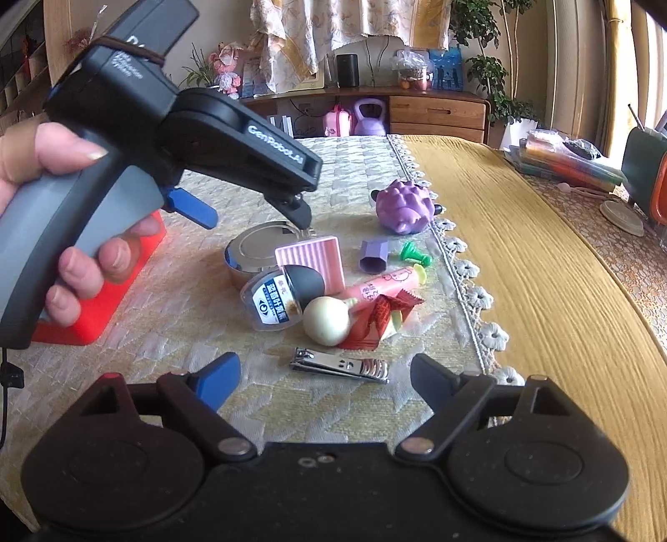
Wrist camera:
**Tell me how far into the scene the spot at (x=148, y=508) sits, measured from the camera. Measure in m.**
approximately 0.035 m

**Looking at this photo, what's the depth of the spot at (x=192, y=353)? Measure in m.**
approximately 0.192 m

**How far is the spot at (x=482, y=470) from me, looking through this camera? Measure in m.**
approximately 0.045 m

